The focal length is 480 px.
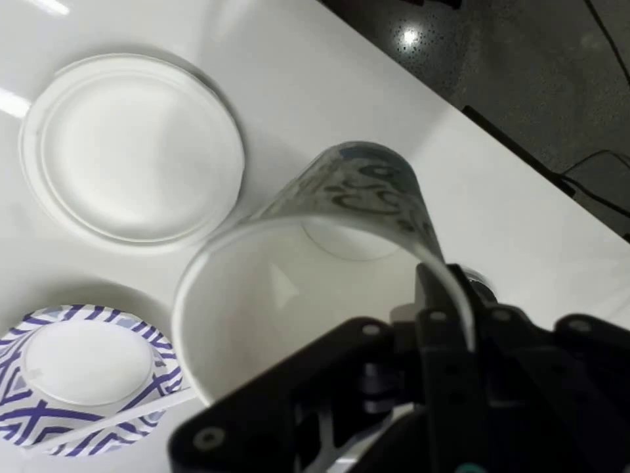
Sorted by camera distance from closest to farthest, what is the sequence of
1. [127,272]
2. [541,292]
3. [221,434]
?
[221,434] < [127,272] < [541,292]

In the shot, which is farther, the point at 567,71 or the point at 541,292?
the point at 567,71

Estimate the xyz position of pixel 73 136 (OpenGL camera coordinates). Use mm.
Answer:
(-172, 72, -361)

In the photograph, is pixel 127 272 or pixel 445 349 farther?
pixel 127 272

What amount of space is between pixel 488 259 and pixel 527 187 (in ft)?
0.272

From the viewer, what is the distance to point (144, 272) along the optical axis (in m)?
0.416

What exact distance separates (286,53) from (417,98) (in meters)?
0.116

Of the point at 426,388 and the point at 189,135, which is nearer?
the point at 426,388

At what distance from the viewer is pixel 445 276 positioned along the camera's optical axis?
0.133 meters

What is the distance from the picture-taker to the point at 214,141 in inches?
15.04

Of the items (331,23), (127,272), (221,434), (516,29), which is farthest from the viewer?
(516,29)

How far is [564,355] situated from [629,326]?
1.978 feet

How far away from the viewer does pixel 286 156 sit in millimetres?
401

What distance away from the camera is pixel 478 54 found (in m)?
1.271

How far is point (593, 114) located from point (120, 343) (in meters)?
1.467

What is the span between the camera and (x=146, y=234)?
1.311 feet

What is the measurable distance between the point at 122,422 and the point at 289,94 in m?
0.332

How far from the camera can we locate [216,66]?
1.189 feet

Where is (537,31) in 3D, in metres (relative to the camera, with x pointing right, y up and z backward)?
(0.608, 0.561, -1.273)

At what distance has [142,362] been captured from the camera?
0.452 meters

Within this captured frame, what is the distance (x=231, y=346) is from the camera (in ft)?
0.575

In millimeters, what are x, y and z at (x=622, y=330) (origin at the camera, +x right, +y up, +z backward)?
(77, -23, -114)
